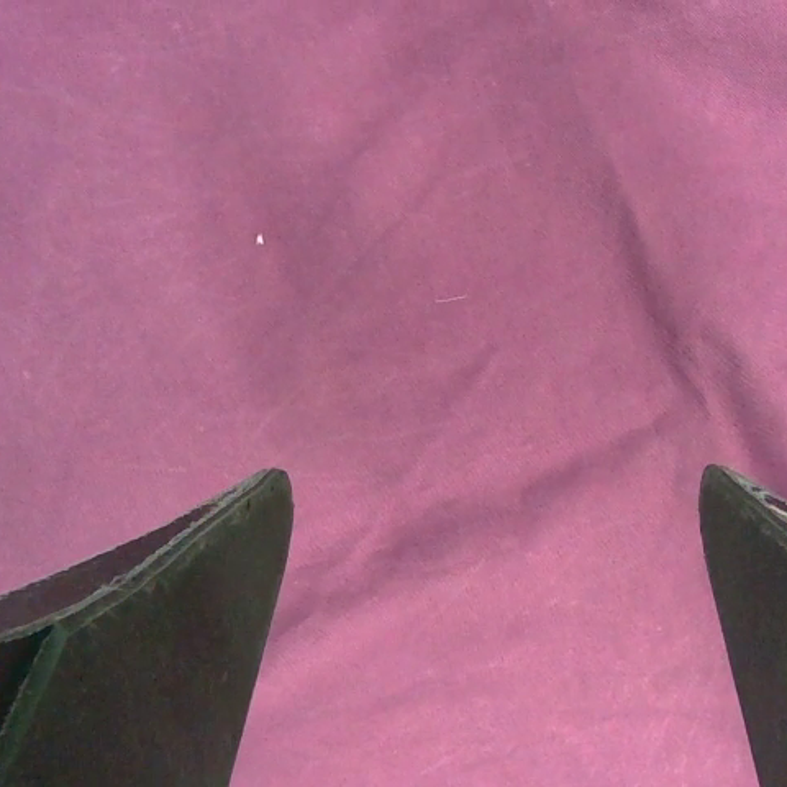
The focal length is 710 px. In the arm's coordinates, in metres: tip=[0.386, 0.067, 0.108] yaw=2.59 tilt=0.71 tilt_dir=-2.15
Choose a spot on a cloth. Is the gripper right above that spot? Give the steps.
Cloth: pixel (768, 238)
Going straight down, the gripper lands at: (489, 400)
Gap right in the image ≈ 0.094 m
Gap up in the image ≈ 0.054 m
Image right, in the arm's axes = (cos(yaw), sin(yaw)) = (cos(2.59), sin(2.59)) = (-0.852, 0.524)
Image up, in the arm's axes = (-sin(yaw), cos(yaw)) = (-0.524, -0.852)
Move = gap right × image right + gap up × image up = 0.094 × (-0.852, 0.524) + 0.054 × (-0.524, -0.852) = (-0.108, 0.003) m
New position = tip + move = (0.386, 0.067) + (-0.108, 0.003) = (0.278, 0.070) m
Length of the move = √((-0.108)² + 0.003²) = 0.108 m
Lined up (within 0.02 m)? 0.108 ≥ 0.02, so no
